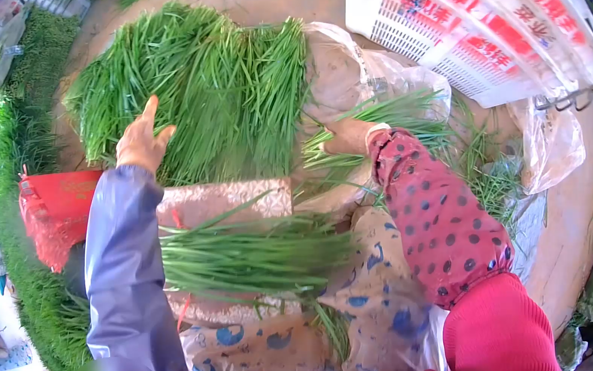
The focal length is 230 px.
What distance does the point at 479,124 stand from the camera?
1.974 ft

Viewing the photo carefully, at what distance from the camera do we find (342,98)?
26.52 inches

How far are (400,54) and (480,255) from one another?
27.13 inches

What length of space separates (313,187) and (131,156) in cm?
50.9

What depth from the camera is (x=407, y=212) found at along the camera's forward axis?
0.860 feet

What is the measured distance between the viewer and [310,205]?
0.606 m

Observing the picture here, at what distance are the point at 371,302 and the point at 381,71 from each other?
60.7 centimetres

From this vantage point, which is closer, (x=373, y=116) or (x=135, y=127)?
(x=135, y=127)

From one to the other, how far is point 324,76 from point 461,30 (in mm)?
447

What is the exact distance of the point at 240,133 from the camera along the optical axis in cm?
61.2

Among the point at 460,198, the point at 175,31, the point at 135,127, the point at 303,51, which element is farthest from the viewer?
the point at 303,51

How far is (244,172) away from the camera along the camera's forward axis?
62.0 cm

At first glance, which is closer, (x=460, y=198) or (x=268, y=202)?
(x=460, y=198)

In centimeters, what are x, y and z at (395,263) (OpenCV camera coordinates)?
(16.0, 12.6, 33.4)

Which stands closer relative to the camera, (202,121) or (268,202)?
(268,202)

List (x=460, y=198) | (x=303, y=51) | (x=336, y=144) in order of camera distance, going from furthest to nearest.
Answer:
(x=303, y=51), (x=336, y=144), (x=460, y=198)

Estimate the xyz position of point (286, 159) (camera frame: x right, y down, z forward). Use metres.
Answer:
(-0.027, -0.071, 0.641)

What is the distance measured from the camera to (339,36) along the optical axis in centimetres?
59.3

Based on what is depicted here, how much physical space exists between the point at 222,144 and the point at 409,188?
493 millimetres

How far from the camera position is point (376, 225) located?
18.15 inches

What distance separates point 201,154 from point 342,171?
1.293 ft

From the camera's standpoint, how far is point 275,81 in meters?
0.592

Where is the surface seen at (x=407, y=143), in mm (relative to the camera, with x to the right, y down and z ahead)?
(157, -59, 296)
